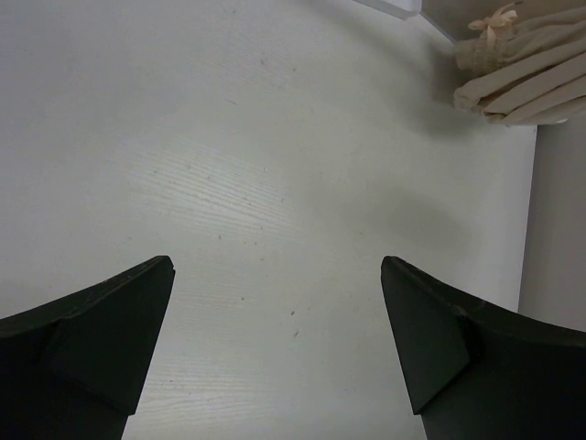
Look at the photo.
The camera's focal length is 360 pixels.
how much farther is the spot at pixel (231,126) compared to the spot at pixel (72,18)
Use inches.
approximately 3 in
Estimate how far from the lens the trousers at (522,65) is. Use inches.
approximately 19 in
Identify whichever of the spot at pixel (311,62) and the spot at pixel (165,360) lies farther from the camera.
the spot at pixel (311,62)
How far is the spot at pixel (397,301) from me, looking through this camera? Use inches.
approximately 5 in
I need to know which is nearer the camera, the spot at pixel (465,24) or the spot at pixel (250,181).
the spot at pixel (250,181)
What's the distance between the spot at pixel (311,62) and the trousers at (522,65)? Use inches.
approximately 12 in
